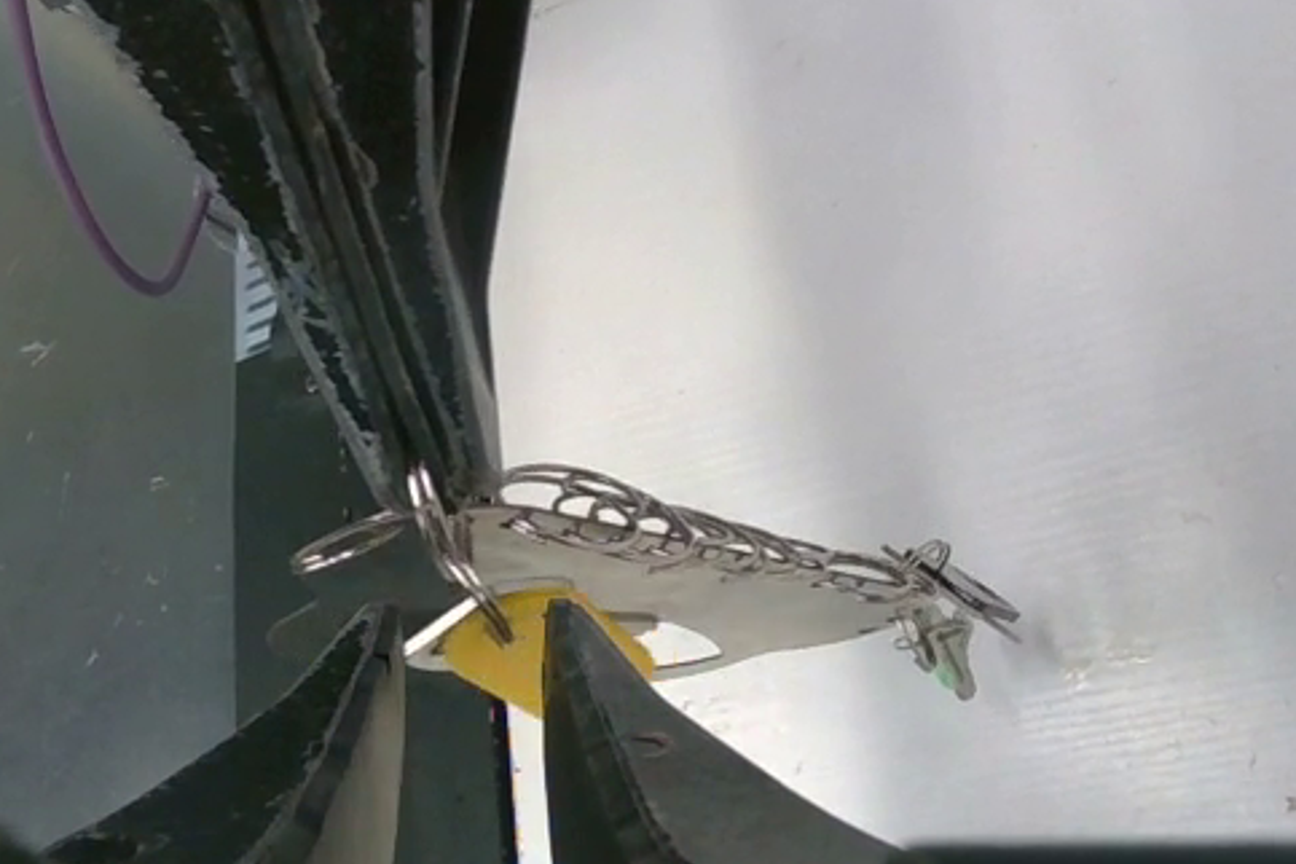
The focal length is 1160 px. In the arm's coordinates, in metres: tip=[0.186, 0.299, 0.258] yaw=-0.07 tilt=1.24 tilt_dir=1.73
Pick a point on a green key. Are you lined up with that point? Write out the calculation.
Green key: at (948, 672)
Where the gripper would land if lowered vertically: (914, 751)
Gap right in the image ≈ 0.014 m
Gap up in the image ≈ 0.021 m
Image right, in the arm's axes = (cos(yaw), sin(yaw)) = (cos(-0.07), sin(-0.07)) = (0.998, -0.070)
Image up, in the arm's axes = (-sin(yaw), cos(yaw)) = (0.070, 0.998)
Move = gap right × image right + gap up × image up = 0.014 × (0.998, -0.070) + 0.021 × (0.070, 0.998) = (0.015, 0.020) m
Target = tip + move = (0.186, 0.299) + (0.015, 0.020) = (0.201, 0.319) m
Distance to move = √(0.015² + 0.020²) = 0.025 m
Lined up (within 0.02 m)? 0.025 ≥ 0.02, so no
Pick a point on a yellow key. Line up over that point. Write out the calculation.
Yellow key: at (516, 656)
Where the gripper would land if lowered vertically: (914, 751)
Gap right in the image ≈ -0.009 m
Gap up in the image ≈ 0.000 m
Image right, in the arm's axes = (cos(yaw), sin(yaw)) = (cos(-0.07), sin(-0.07)) = (0.998, -0.070)
Image up, in the arm's axes = (-sin(yaw), cos(yaw)) = (0.070, 0.998)
Move = gap right × image right + gap up × image up = -0.009 × (0.998, -0.070) + 0.000 × (0.070, 0.998) = (-0.009, 0.001) m
Target = tip + move = (0.186, 0.299) + (-0.009, 0.001) = (0.177, 0.300) m
Distance to move = √((-0.009)² + 0.001²) = 0.009 m
Lined up already (within 0.02 m)? 0.009 < 0.02, so yes
